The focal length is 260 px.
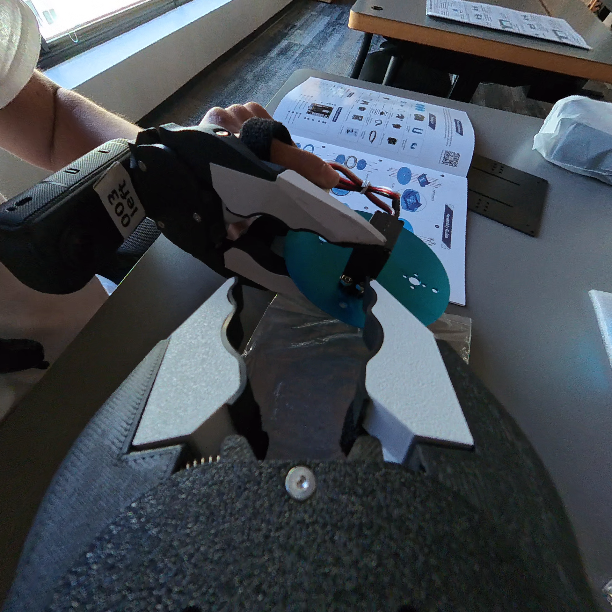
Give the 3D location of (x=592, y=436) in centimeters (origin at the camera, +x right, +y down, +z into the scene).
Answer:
(21.8, 10.0, 19.6)

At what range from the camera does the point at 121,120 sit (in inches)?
10.05

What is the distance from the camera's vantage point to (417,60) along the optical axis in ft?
2.446

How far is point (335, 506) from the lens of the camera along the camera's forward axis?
0.046 metres

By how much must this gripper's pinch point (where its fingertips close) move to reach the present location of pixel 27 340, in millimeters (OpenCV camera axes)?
(-201, 40, 34)

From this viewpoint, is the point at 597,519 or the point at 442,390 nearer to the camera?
the point at 442,390

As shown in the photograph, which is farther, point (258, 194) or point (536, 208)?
point (536, 208)

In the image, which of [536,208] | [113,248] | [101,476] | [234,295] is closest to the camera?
[101,476]

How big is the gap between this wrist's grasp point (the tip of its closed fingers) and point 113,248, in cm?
12.0

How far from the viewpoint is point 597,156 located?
35.0cm

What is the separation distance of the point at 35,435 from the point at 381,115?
51.7 centimetres

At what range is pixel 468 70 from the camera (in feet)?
2.389

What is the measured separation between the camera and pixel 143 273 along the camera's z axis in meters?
0.241

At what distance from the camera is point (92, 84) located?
130.5 cm

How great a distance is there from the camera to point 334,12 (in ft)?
10.165

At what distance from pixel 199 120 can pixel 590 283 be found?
215.3cm

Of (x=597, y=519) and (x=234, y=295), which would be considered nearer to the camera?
(x=234, y=295)

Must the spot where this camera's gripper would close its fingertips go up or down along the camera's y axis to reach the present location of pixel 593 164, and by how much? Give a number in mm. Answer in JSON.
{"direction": "up", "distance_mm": 182}

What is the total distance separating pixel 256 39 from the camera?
252.5 centimetres

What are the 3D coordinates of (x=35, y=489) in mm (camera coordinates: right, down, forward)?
(-166, 113, 158)

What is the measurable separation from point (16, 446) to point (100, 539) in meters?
0.206

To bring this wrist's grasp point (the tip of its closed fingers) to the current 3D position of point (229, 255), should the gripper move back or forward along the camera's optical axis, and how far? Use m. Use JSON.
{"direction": "forward", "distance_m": 0.027}

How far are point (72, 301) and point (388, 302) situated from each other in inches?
10.89

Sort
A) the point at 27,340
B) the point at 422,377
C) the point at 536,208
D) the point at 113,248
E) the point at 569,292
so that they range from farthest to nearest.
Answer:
the point at 536,208
the point at 569,292
the point at 27,340
the point at 113,248
the point at 422,377

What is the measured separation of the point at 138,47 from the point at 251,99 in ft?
2.313

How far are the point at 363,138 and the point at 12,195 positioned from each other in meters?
1.599

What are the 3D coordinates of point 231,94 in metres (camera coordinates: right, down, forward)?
(-0.561, -1.589, 1.929)
